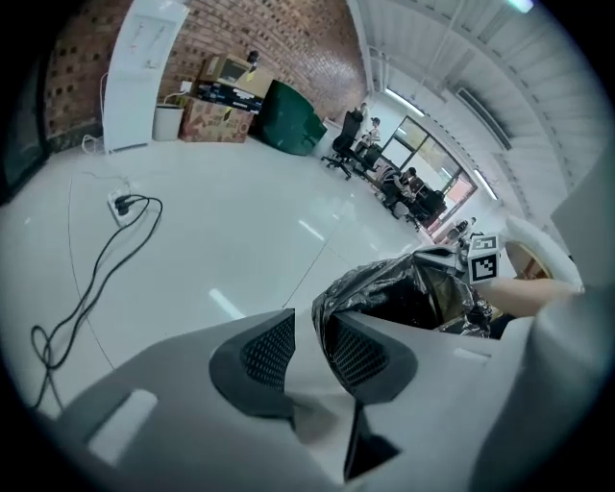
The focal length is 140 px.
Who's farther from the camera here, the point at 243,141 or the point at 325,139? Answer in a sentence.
The point at 325,139 is further away.
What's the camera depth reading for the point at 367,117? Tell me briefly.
About 216.7 centimeters.
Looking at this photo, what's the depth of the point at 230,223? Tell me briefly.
Roughly 50.4 centimeters from the viewpoint.
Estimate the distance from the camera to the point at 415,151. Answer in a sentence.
The depth is 364.6 centimeters.
